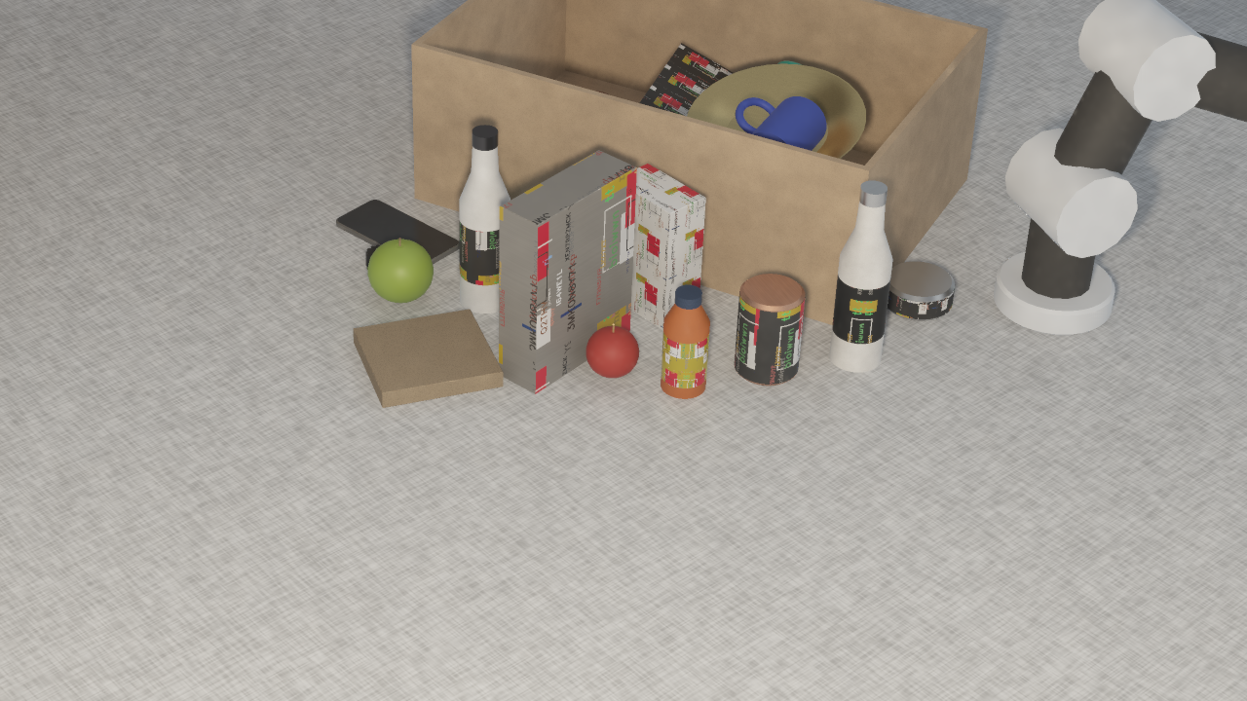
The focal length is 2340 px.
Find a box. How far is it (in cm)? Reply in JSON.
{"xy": [664, 242], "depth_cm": 269.3}
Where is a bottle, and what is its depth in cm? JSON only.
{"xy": [862, 286], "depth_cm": 263.7}
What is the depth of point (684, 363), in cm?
262.3
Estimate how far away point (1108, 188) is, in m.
2.681
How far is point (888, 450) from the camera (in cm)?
258.6
